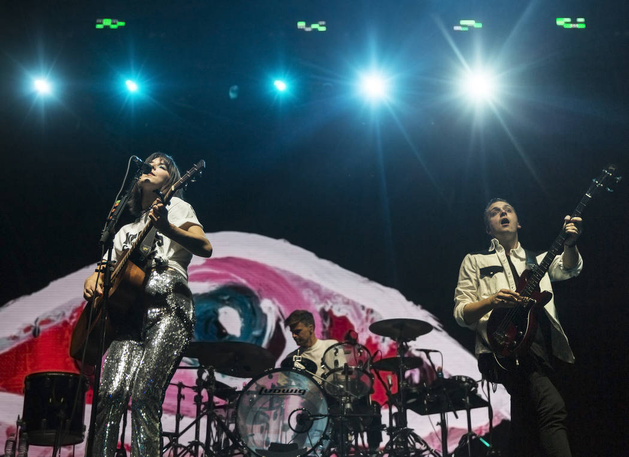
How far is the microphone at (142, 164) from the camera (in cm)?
305.3
